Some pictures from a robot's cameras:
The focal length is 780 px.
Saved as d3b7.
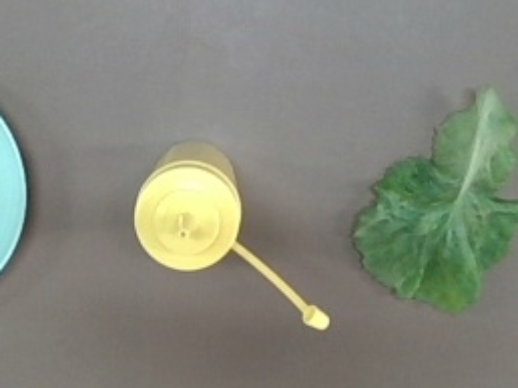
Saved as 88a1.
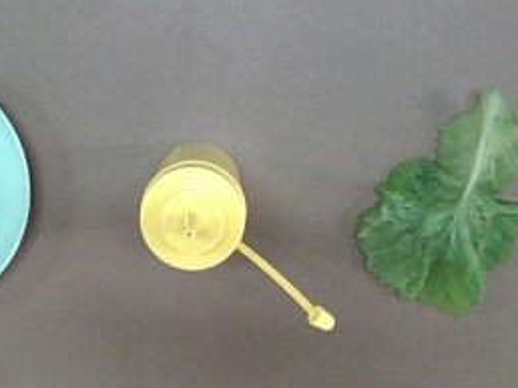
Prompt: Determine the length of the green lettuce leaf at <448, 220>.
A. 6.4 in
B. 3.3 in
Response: A. 6.4 in

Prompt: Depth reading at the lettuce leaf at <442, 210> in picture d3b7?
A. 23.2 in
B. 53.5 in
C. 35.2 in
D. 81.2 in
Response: A. 23.2 in

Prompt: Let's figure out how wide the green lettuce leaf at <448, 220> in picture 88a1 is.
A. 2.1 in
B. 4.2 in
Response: B. 4.2 in

